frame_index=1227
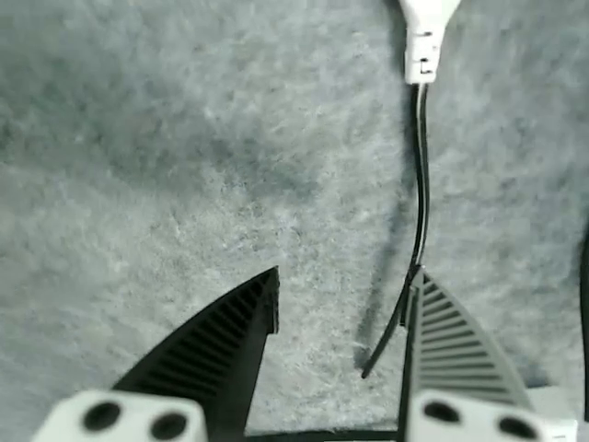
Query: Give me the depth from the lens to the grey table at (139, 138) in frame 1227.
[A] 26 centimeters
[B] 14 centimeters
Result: B
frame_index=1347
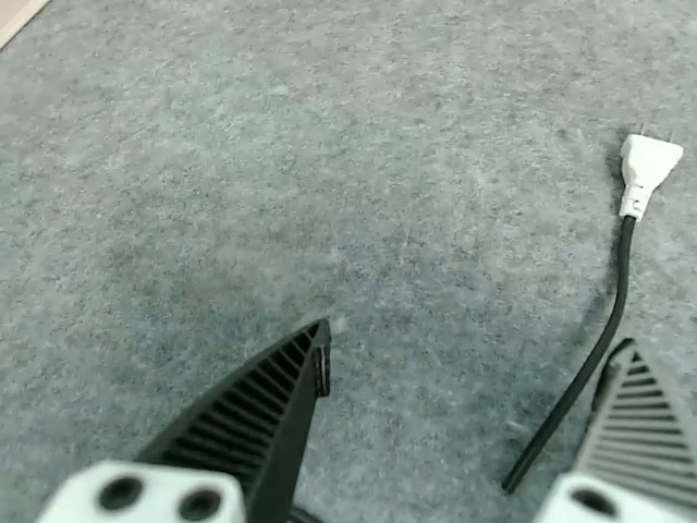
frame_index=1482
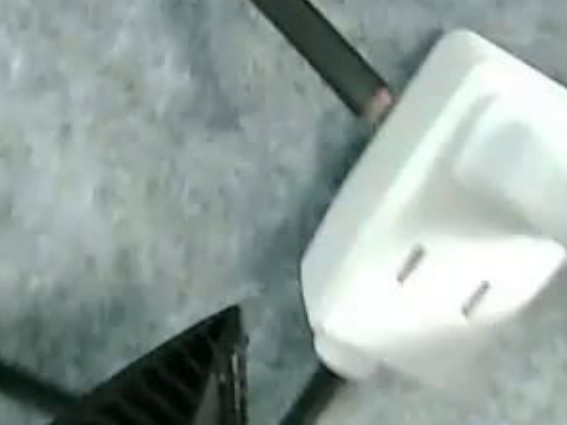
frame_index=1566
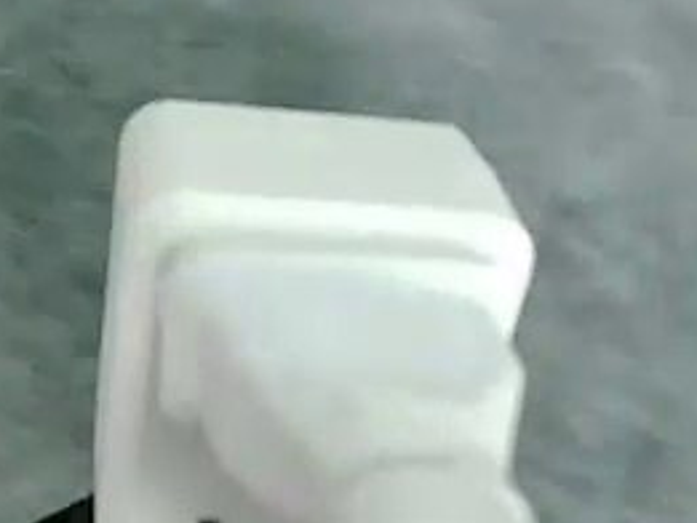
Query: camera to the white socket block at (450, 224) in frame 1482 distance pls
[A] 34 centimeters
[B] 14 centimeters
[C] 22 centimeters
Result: B
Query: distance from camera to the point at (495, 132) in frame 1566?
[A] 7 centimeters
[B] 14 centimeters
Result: B
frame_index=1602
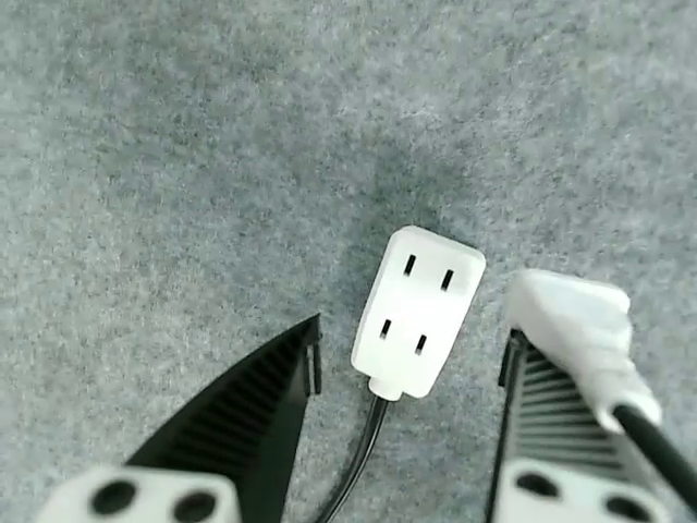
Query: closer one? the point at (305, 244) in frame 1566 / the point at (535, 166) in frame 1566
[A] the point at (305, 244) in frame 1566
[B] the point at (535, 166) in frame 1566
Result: A
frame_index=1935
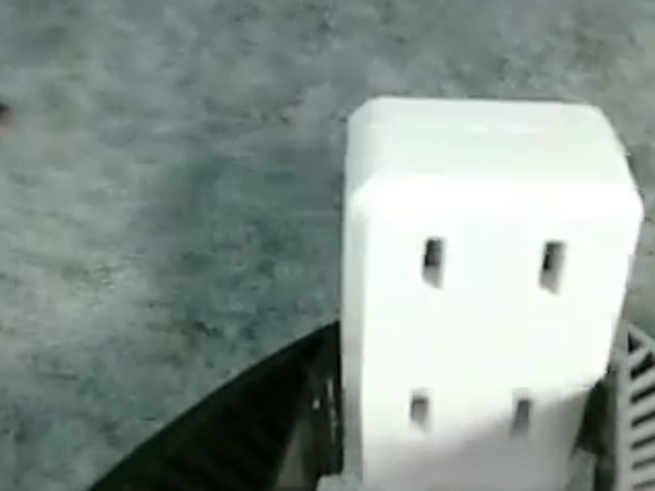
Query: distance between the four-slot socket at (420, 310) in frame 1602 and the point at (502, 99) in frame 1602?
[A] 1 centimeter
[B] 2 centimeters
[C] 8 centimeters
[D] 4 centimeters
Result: C
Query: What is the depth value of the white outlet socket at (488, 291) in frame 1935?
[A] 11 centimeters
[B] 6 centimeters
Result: A
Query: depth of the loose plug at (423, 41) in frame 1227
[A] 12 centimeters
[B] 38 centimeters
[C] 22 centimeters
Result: A
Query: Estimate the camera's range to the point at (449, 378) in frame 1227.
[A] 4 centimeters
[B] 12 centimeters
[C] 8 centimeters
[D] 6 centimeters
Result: C
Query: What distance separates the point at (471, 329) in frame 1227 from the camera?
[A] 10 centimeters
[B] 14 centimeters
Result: A
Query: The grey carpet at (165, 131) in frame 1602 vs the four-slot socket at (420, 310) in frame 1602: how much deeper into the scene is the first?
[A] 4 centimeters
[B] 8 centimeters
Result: A
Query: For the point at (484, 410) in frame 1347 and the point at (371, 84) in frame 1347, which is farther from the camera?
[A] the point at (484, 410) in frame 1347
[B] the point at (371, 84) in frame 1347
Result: B
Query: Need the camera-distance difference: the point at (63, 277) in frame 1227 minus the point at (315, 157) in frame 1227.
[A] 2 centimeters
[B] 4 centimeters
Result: A
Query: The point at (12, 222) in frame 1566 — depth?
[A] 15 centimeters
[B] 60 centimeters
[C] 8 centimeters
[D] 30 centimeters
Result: A
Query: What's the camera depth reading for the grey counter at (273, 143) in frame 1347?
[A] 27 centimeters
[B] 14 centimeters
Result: A
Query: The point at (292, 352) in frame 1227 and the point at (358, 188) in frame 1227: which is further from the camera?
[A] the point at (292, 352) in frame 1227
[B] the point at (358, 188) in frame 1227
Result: A
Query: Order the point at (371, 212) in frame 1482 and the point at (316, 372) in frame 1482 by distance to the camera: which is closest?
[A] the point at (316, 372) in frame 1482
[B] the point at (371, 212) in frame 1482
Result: B
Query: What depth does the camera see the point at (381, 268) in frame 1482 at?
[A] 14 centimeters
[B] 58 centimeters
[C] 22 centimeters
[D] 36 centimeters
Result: A
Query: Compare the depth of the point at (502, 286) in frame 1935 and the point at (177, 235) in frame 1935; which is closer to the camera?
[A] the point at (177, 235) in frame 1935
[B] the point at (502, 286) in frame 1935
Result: B
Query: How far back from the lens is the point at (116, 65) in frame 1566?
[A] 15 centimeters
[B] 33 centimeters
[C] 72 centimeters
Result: A
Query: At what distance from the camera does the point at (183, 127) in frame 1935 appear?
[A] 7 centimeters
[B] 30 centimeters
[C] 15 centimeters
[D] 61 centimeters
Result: C
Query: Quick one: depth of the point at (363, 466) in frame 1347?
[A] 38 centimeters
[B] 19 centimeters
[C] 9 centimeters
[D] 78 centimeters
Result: B
